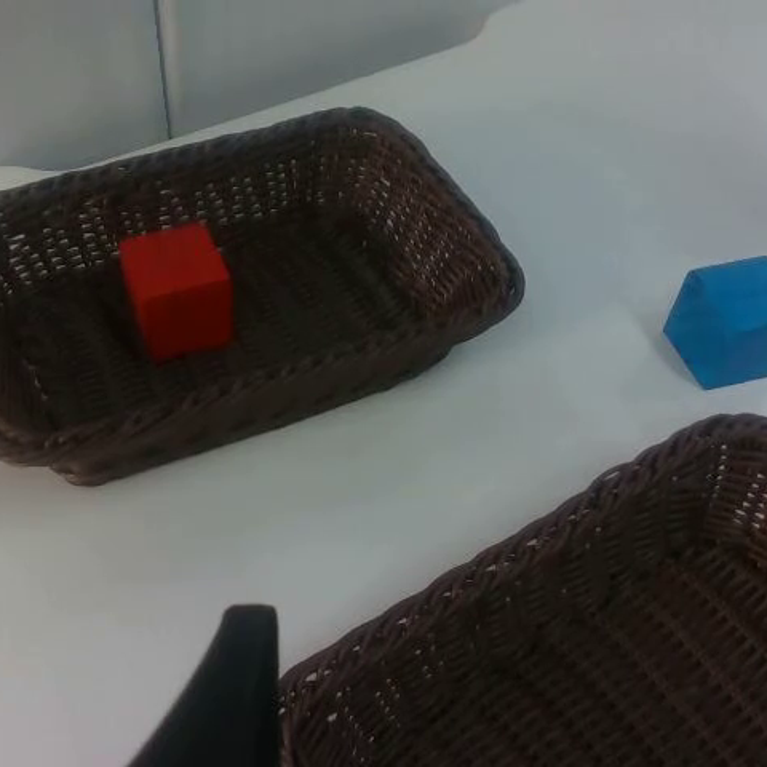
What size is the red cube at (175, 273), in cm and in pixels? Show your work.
Physical size ≈ 6.8 cm
Endpoints: (164, 230), (195, 351)
Apparent size = √((195 - 164)² + (351 - 230)²) = 125 px
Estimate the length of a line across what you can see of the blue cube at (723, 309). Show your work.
Physical size ≈ 6.6 cm
Endpoints: (715, 266), (739, 382)
Apparent size = √((739 - 715)² + (382 - 266)²) = 118 px
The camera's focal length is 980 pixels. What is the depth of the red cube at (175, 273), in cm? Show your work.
Distance = focal length · physical size / apparent size = 980 · 6.8 / 125 = 53.3 cm
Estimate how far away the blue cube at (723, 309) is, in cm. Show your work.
Distance = focal length · physical size / apparent size = 980 · 6.6 / 118 = 54.8 cm
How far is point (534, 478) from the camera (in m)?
0.52
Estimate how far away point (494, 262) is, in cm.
52.1
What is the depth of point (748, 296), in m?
0.53
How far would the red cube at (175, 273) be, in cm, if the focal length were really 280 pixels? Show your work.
Distance = focal length · physical size / apparent size = 280 · 6.8 / 125 = 15.2 cm
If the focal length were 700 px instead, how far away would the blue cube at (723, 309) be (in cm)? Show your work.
Distance = focal length · physical size / apparent size = 700 · 6.6 / 118 = 39.2 cm
